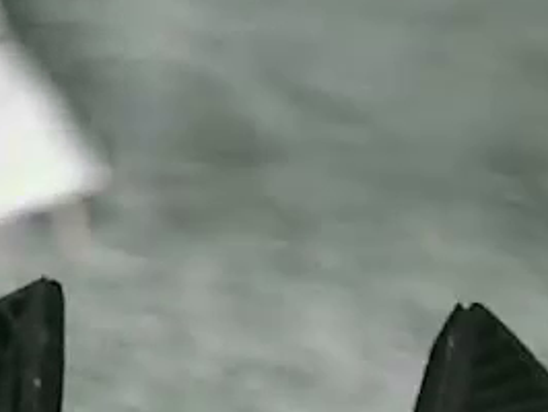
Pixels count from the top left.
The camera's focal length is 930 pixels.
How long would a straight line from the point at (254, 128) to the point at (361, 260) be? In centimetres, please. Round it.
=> 3 cm
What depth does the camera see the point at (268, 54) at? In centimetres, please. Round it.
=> 13 cm
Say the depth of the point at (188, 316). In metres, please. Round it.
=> 0.16 m
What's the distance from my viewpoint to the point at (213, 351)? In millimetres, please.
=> 163 mm
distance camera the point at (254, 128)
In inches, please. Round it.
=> 5 in
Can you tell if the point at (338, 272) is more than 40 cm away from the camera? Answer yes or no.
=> No
